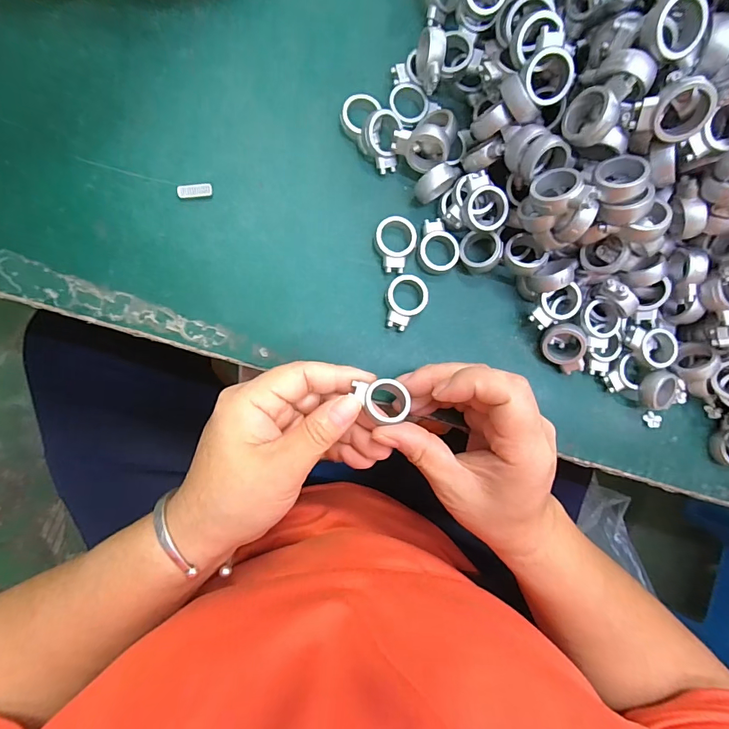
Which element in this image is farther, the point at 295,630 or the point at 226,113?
the point at 226,113

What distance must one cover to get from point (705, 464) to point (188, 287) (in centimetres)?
36.8

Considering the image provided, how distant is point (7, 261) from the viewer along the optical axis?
23.2 cm

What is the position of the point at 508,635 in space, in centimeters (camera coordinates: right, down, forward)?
(7.3, 13.8, 20.8)

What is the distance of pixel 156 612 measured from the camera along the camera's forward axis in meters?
0.211

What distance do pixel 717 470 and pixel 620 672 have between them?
0.152m

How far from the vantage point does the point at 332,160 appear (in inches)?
10.24

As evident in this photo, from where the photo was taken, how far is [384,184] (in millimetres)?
265

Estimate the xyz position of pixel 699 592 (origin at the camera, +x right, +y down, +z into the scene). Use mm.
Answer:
(756, 514, 922)

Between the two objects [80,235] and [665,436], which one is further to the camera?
[665,436]

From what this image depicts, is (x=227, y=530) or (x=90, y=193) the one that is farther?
(x=90, y=193)

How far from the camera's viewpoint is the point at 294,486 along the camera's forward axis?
0.203 m

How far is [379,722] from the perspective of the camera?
0.555 feet

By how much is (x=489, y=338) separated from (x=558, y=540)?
12.8cm

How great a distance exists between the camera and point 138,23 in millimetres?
246

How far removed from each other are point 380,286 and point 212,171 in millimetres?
124

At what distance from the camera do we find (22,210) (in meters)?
0.235

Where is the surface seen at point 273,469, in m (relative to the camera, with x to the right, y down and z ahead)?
(-0.044, 0.050, 0.196)

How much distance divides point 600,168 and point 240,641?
0.965ft

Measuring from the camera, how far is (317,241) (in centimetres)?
25.9

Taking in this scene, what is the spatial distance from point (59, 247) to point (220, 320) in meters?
0.099

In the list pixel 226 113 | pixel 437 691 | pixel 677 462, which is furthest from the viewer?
pixel 677 462

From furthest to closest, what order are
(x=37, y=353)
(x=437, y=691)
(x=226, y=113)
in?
1. (x=37, y=353)
2. (x=226, y=113)
3. (x=437, y=691)
